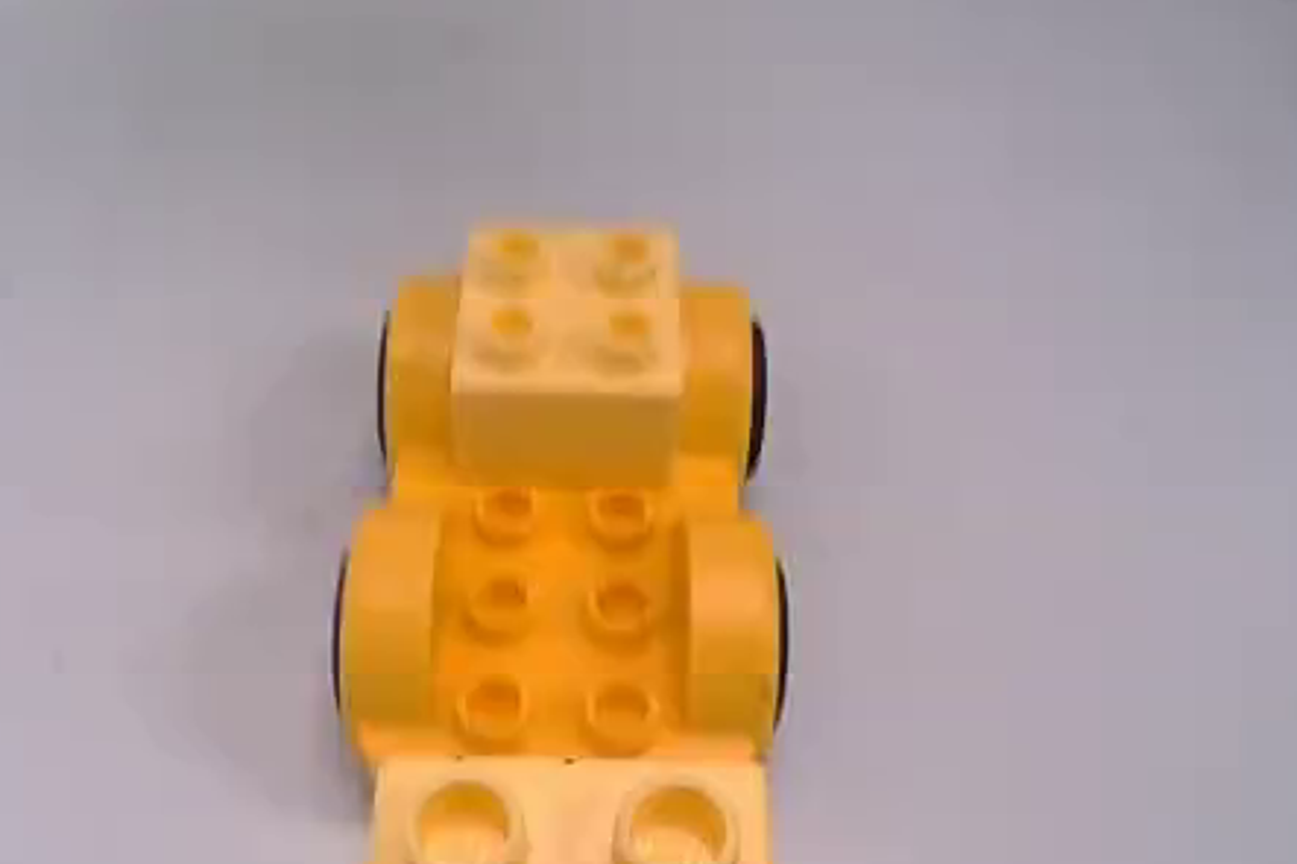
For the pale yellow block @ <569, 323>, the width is 3 cm.
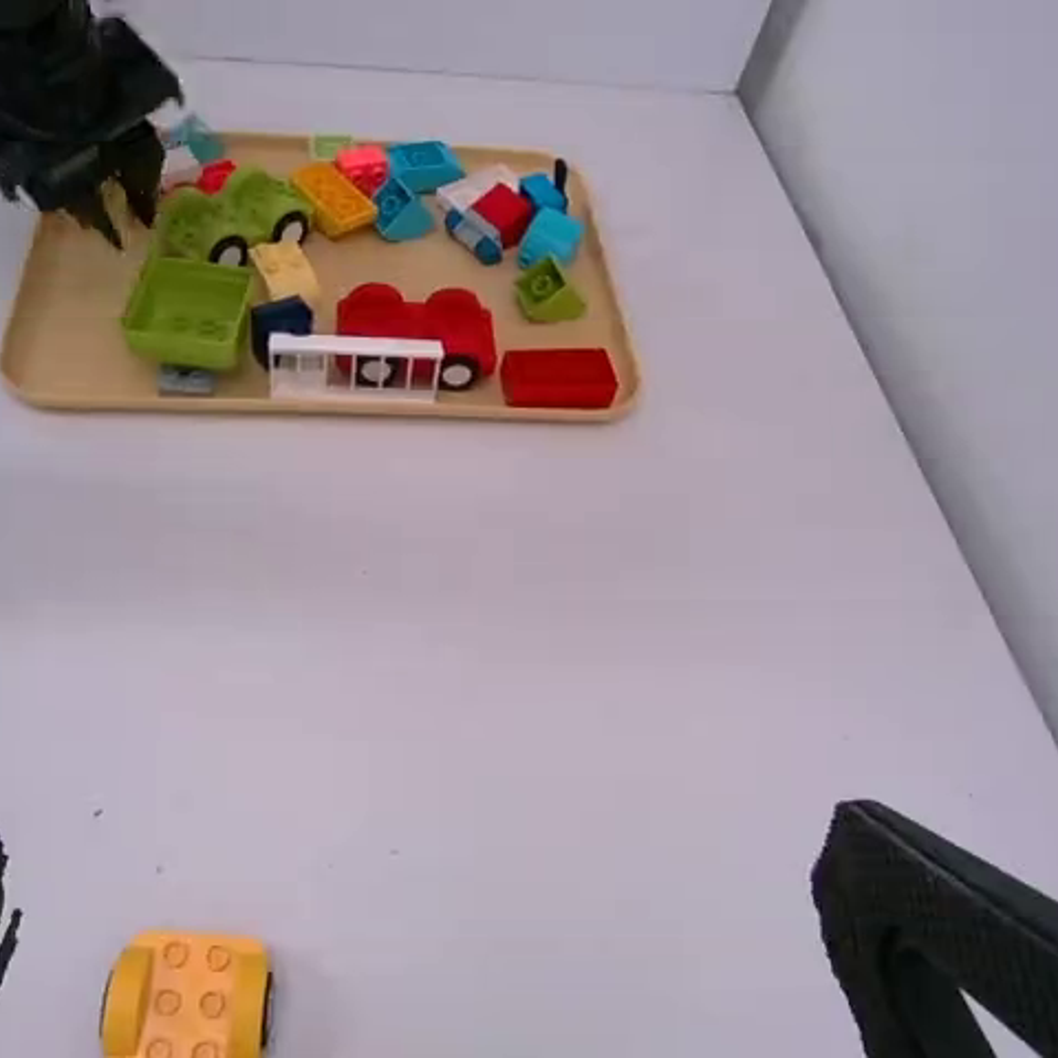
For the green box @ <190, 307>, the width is 7 cm.
